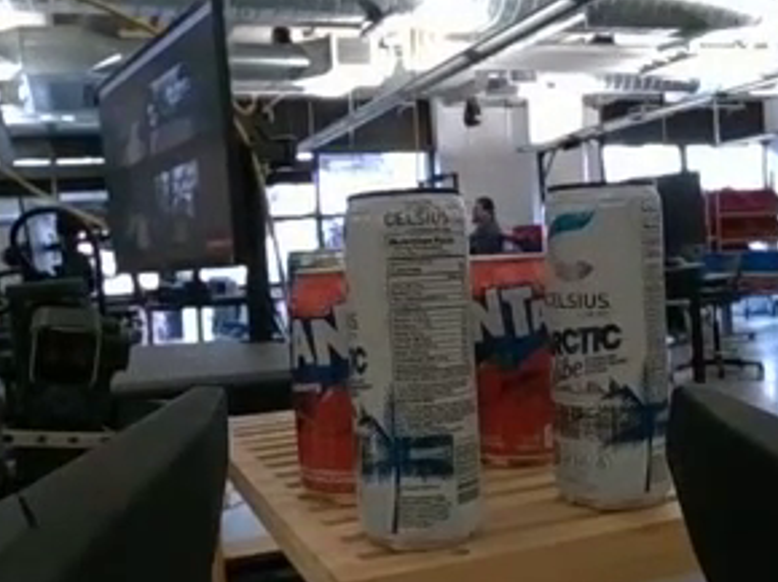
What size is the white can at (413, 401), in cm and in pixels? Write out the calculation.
Real size ≈ 15.3 cm
Edges: (402, 190), (422, 546)
Size in the image = sqrt((422 - 402)^2 + (546 - 190)^2) = 357 px
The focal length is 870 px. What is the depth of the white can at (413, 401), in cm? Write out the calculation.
Depth = focal length * real size / size in the image = 870 * 15.3 / 357 = 37.3 cm
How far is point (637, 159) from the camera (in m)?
5.25
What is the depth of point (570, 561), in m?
0.38
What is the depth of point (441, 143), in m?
5.20
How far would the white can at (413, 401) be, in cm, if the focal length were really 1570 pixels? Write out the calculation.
Depth = focal length * real size / size in the image = 1570 * 15.3 / 357 = 67.3 cm
